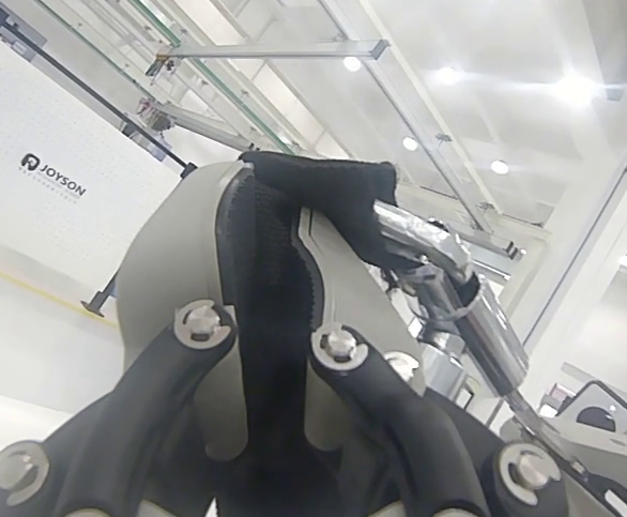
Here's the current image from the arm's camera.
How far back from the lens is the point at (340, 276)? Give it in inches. 4.7 inches
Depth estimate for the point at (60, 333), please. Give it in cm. 271.5 centimetres
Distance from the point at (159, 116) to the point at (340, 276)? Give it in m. 7.070 metres
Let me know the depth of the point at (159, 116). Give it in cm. 661.2 centimetres
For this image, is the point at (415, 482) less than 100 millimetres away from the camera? yep
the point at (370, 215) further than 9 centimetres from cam yep
